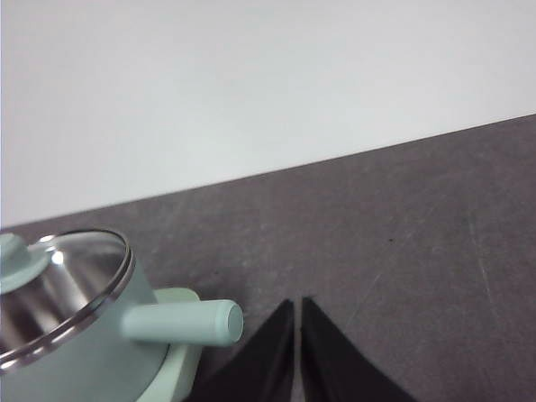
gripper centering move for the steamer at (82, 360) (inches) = 5.6 to the left, 4.5 down
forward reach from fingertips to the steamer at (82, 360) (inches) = 4.4
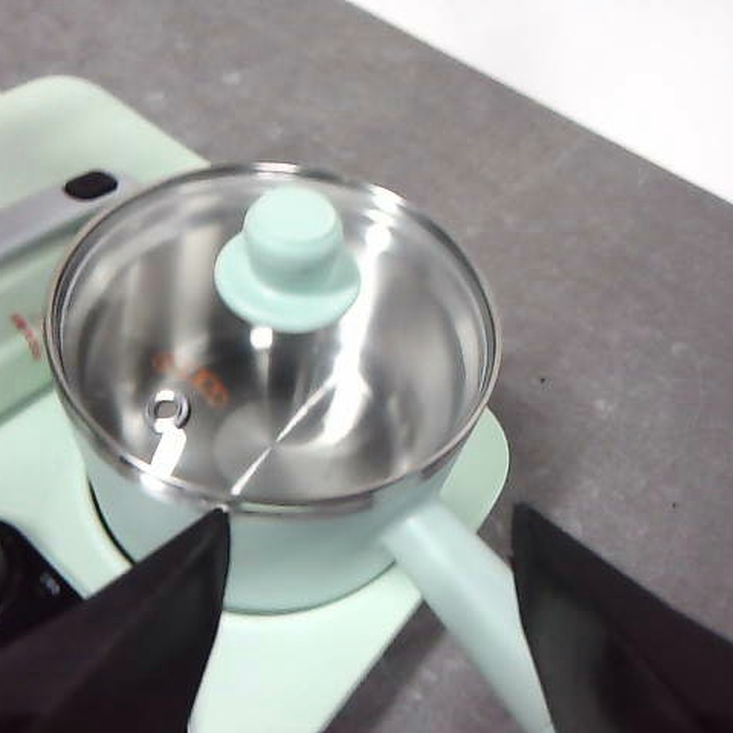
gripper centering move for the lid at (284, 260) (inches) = 1.1 to the left, 1.0 up
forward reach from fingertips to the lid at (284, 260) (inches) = 4.1
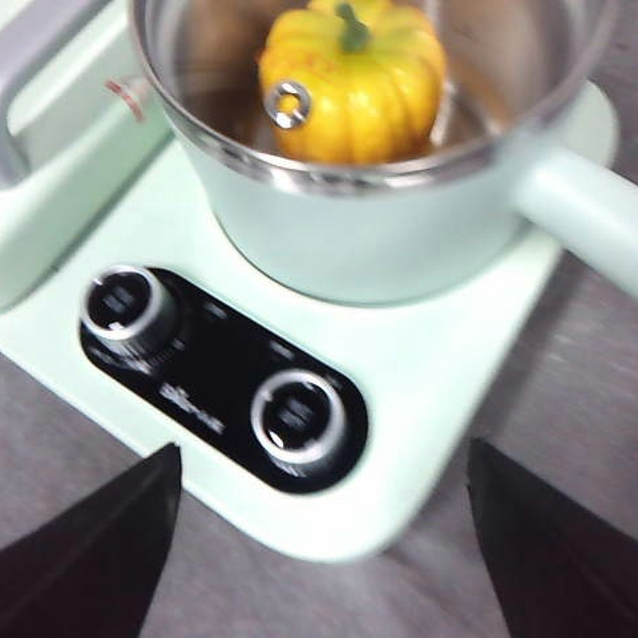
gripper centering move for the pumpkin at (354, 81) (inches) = 0.4 to the right, 2.9 up
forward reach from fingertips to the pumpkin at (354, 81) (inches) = 5.4
